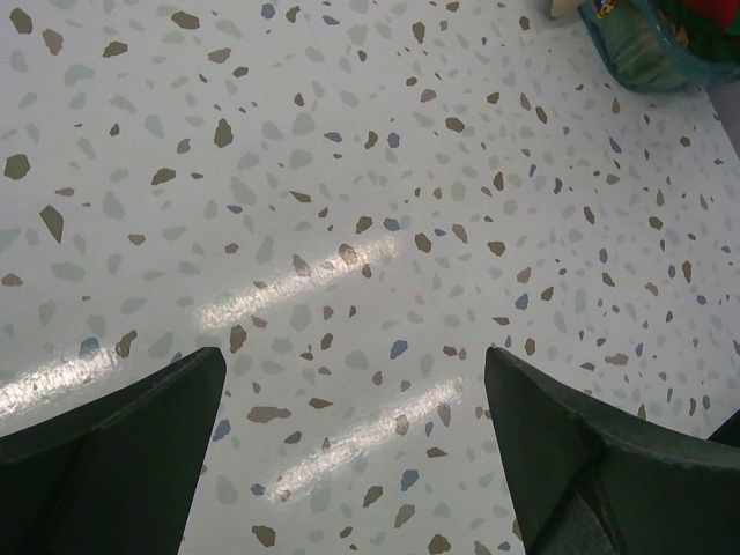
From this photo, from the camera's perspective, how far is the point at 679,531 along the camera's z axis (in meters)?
0.057

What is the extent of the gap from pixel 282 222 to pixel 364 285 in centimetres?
8.4

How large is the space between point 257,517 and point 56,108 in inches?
12.81

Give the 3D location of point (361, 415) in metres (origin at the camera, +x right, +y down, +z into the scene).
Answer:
(-0.013, 0.105, 0.353)

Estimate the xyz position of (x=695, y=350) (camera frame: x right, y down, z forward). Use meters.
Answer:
(0.352, 0.077, 0.493)

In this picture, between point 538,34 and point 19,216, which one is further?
point 538,34

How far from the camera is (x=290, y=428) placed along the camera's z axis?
0.333m

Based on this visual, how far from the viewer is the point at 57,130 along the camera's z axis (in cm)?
31.8

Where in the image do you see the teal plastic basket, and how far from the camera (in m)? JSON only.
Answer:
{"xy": [648, 57], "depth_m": 0.495}

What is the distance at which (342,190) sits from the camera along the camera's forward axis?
15.15 inches

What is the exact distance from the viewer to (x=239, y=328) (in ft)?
1.096

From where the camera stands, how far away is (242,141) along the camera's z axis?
36.3 centimetres

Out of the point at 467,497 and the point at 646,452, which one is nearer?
the point at 646,452

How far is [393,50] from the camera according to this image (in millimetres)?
432

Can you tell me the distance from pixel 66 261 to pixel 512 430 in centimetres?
31.4

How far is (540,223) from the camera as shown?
0.453m

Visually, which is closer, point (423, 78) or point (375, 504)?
point (375, 504)

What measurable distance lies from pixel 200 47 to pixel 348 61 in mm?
128
